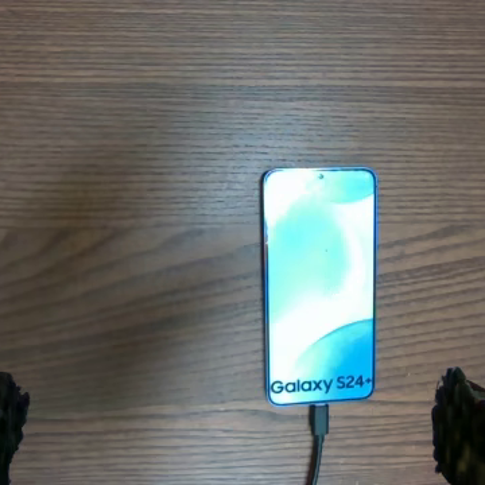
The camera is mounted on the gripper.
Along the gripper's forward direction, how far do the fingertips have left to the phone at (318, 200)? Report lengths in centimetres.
About 19.7 centimeters along the axis.

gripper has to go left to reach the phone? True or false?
false

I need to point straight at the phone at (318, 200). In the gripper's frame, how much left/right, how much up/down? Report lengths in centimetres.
You'd move 5.5 centimeters to the right and 2.8 centimeters down.

